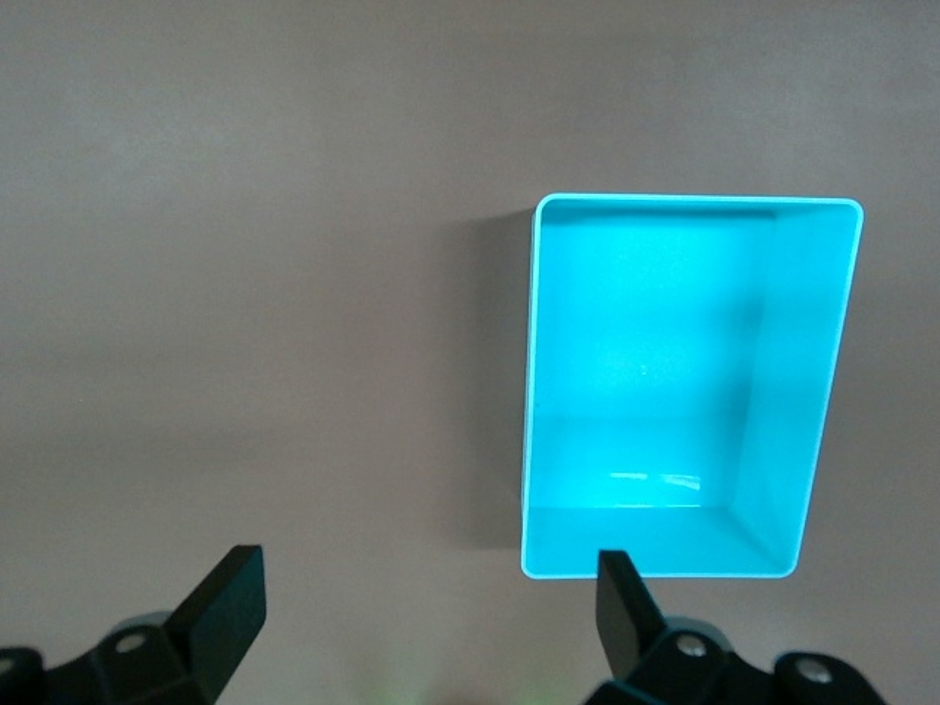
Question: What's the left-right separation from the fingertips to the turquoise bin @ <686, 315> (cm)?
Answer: Right by 21.2 cm

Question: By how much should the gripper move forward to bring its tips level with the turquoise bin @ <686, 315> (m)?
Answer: 0.371 m

